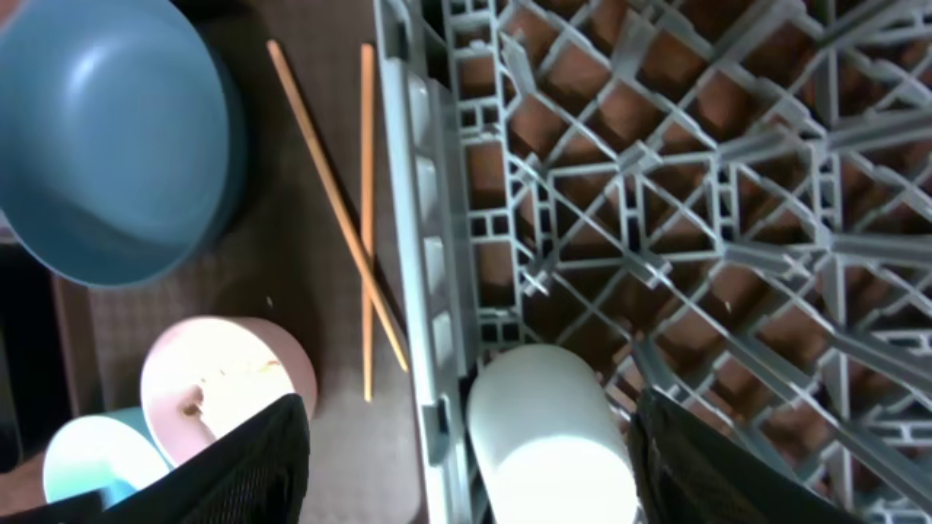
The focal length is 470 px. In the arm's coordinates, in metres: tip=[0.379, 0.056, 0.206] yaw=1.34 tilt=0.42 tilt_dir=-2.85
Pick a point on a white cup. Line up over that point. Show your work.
White cup: at (548, 444)
Where the gripper would land: (533, 294)
Offset right in the image ≈ 0.015 m
Offset up in the image ≈ -0.042 m
Image right, in the arm's axes = (cos(yaw), sin(yaw)) = (cos(1.34), sin(1.34)) = (0.229, 0.973)
Image up, in the arm's axes = (-sin(yaw), cos(yaw)) = (-0.973, 0.229)
Move = offset right * image right + offset up * image up = 0.015 * (0.229, 0.973) + (-0.042) * (-0.973, 0.229) = (0.044, 0.005) m
Goal = tip + move = (0.379, 0.056) + (0.044, 0.005) = (0.423, 0.061) m
Distance to move = sqrt(0.044^2 + 0.005^2) = 0.044 m
Already lined up (within 0.02 m)? 0.044 >= 0.02, so no
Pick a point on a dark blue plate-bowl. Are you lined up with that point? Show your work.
Dark blue plate-bowl: at (124, 136)
Where the gripper would land: (533, 294)
Offset right in the image ≈ -0.310 m
Offset up in the image ≈ 0.109 m
Image right, in the arm's axes = (cos(yaw), sin(yaw)) = (cos(1.34), sin(1.34)) = (0.229, 0.973)
Image up, in the arm's axes = (-sin(yaw), cos(yaw)) = (-0.973, 0.229)
Move = offset right * image right + offset up * image up = -0.310 * (0.229, 0.973) + 0.109 * (-0.973, 0.229) = (-0.177, -0.277) m
Goal = tip + move = (0.379, 0.056) + (-0.177, -0.277) = (0.202, -0.221) m
Distance to move = sqrt((-0.177)^2 + (-0.277)^2) = 0.329 m
Lined up (within 0.02 m)? 0.329 >= 0.02, so no
